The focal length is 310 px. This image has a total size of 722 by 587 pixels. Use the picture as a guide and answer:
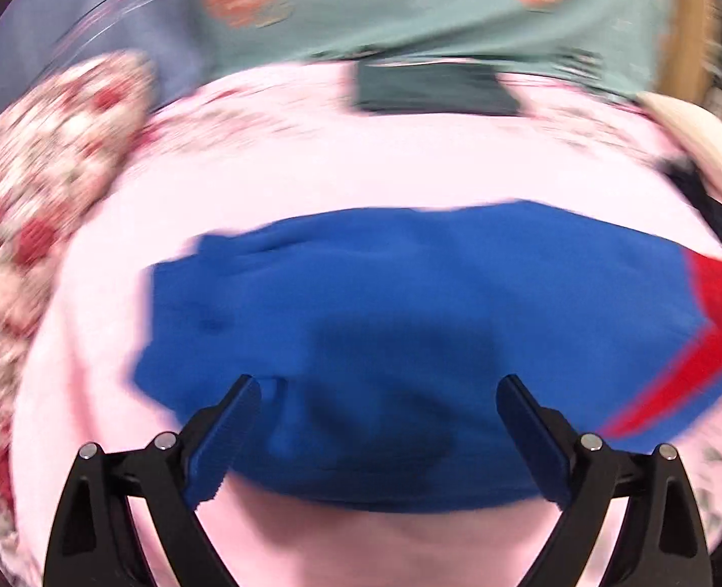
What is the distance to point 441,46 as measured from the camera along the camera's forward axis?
45.8cm

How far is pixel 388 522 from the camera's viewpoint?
0.108 metres

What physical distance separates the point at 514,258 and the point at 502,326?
0.048 meters

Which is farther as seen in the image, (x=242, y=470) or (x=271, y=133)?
(x=271, y=133)

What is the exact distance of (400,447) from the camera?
0.118 meters

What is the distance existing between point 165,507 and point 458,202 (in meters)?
0.264

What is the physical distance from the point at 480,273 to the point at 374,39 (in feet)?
1.807

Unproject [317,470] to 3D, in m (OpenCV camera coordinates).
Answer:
(-0.019, 0.074, 0.114)

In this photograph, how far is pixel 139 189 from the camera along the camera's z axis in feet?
0.990

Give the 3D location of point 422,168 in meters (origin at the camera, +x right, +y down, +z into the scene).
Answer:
(0.058, -0.120, 0.279)

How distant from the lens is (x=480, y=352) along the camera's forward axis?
0.136 meters

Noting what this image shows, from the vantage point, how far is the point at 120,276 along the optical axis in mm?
218

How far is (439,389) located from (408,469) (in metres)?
0.038

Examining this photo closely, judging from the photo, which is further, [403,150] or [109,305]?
[403,150]

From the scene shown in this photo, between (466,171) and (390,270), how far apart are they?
181mm

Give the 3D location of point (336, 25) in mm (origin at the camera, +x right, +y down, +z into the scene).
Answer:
(-55, -510, 427)

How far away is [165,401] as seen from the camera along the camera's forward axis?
13.8 cm

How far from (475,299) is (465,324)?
0.016 m

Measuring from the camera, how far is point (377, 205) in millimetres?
247

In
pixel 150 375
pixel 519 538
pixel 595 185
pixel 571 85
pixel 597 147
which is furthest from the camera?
pixel 571 85

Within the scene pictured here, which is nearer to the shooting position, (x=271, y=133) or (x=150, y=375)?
(x=150, y=375)

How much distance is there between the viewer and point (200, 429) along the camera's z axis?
75mm

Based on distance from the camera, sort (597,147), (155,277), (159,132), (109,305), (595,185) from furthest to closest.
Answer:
(159,132) → (597,147) → (595,185) → (109,305) → (155,277)
